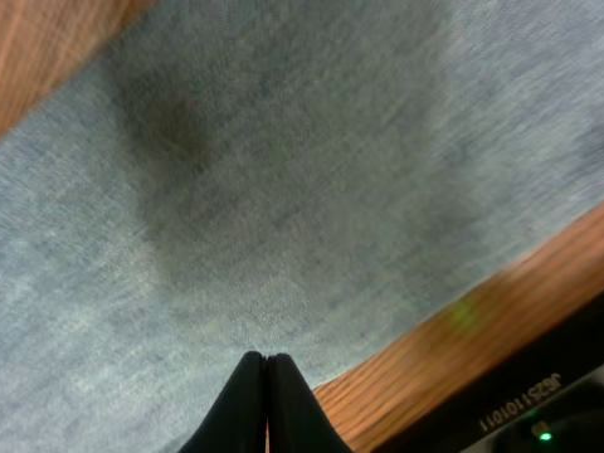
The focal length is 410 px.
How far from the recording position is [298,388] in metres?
0.073

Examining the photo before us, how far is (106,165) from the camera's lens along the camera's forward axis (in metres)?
0.129

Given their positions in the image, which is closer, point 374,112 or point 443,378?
point 374,112

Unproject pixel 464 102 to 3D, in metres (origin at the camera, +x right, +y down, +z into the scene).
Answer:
(0.054, -0.041, 0.140)

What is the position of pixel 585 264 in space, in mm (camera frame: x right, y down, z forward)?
(123, 17, 188)

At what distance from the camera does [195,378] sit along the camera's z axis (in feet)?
0.620

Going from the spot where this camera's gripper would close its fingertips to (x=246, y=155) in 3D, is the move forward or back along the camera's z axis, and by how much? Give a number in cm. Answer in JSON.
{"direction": "forward", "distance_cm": 4.2}

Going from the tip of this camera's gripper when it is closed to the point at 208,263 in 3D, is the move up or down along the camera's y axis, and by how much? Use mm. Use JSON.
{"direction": "up", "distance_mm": 20}

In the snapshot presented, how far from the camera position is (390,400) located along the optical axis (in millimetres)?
219

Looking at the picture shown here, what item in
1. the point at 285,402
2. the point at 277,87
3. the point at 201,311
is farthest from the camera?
the point at 201,311

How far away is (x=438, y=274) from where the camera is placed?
0.177 metres

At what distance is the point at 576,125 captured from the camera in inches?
5.91

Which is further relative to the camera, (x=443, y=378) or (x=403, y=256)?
(x=443, y=378)

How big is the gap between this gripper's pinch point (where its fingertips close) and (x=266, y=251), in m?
0.068

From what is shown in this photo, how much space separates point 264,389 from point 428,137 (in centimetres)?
10.3

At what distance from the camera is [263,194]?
14.5 centimetres

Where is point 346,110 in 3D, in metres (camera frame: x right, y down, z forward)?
(0.014, -0.038, 0.134)

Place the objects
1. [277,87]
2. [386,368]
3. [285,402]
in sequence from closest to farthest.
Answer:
1. [285,402]
2. [277,87]
3. [386,368]

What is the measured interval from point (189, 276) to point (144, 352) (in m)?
0.048

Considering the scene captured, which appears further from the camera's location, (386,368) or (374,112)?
(386,368)

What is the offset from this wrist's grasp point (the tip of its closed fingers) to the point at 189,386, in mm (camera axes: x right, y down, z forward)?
(-45, 42, 97)

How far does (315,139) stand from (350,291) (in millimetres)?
69

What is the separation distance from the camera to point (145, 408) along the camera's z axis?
0.641ft

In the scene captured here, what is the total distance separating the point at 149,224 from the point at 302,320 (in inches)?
3.06

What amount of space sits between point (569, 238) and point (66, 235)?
0.199 meters

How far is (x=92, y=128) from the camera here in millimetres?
123

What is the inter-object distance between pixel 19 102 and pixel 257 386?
10.9 centimetres
